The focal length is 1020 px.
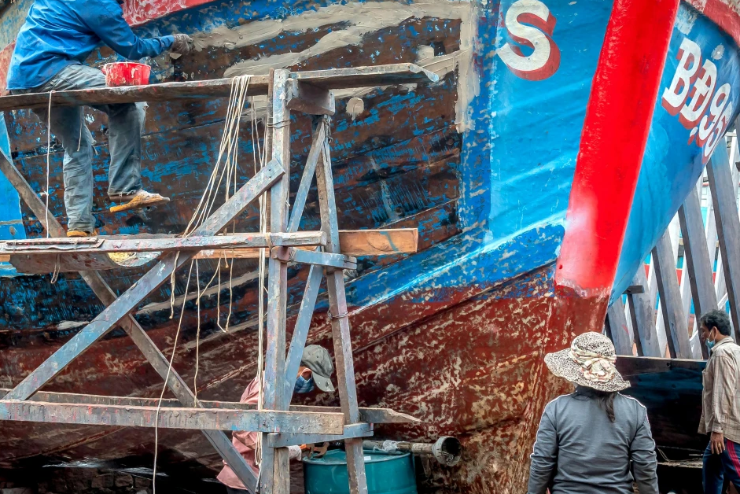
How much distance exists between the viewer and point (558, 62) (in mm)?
4905

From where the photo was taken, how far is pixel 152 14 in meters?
5.21

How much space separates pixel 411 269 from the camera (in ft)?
16.6

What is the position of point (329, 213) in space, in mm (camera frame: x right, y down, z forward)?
(-153, -130, 3907)

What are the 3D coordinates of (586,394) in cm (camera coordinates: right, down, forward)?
(85, 58, 403)

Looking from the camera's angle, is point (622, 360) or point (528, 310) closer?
point (528, 310)

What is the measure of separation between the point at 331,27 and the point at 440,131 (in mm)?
744

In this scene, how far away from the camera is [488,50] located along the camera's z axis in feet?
16.0

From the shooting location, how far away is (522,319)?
192 inches

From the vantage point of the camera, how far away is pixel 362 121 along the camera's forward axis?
5.02m

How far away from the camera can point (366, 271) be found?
5.13m

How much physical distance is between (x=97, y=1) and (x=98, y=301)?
5.38ft

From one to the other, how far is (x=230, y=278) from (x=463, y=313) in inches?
48.7

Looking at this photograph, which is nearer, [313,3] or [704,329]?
[313,3]

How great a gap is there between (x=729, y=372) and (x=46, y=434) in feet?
14.4

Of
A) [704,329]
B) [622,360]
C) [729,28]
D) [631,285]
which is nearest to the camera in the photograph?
[729,28]

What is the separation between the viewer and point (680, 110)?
540 centimetres

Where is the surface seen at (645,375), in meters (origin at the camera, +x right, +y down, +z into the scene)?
(2.31, 1.07, 8.53)

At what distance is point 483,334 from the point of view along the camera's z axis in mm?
4923

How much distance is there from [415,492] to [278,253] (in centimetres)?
186

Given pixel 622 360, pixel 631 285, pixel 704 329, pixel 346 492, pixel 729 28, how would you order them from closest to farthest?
pixel 346 492
pixel 729 28
pixel 704 329
pixel 622 360
pixel 631 285

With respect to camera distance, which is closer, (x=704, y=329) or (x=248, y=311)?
(x=248, y=311)

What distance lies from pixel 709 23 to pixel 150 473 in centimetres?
466
